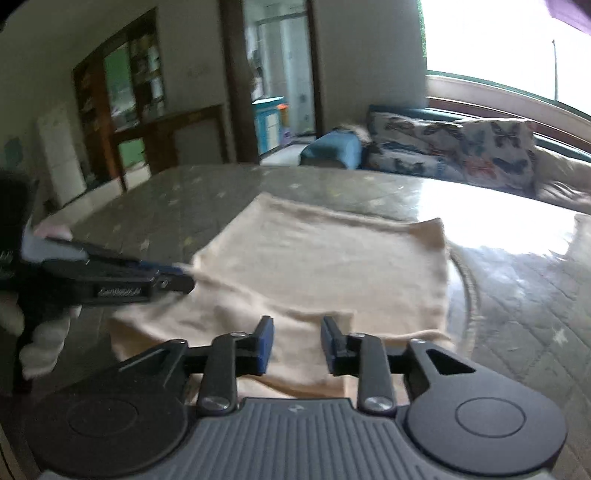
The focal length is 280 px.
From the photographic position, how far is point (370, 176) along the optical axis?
0.543 meters

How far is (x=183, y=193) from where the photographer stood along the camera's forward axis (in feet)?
1.807

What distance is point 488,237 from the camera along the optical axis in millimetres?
329

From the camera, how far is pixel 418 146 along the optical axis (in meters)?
1.525

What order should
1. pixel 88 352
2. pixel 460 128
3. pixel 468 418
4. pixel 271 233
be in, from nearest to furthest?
pixel 468 418 < pixel 88 352 < pixel 271 233 < pixel 460 128

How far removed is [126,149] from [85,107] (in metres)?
1.038

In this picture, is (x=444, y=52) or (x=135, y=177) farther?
(x=135, y=177)

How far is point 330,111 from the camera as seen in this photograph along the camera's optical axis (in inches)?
75.85

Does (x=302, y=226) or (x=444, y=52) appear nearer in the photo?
(x=302, y=226)

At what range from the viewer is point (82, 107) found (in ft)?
9.697

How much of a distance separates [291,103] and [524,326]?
432.3cm

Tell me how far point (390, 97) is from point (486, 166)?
2.653 feet

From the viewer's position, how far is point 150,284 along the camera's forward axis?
7.15 inches

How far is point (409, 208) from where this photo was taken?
16.21 inches

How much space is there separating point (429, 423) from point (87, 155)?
4.803m

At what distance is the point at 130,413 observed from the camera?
1.78 inches

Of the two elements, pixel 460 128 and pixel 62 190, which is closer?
pixel 460 128

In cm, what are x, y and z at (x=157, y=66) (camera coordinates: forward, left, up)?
(232.9, 149.3, 192.6)

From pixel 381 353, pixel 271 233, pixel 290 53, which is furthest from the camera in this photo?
pixel 290 53

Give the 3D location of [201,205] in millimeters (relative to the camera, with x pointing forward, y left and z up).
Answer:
(483, 169, 64)

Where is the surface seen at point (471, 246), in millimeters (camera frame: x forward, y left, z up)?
(314, -231, -5)

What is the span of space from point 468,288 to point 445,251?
0.196ft

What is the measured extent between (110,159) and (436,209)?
13.881 feet
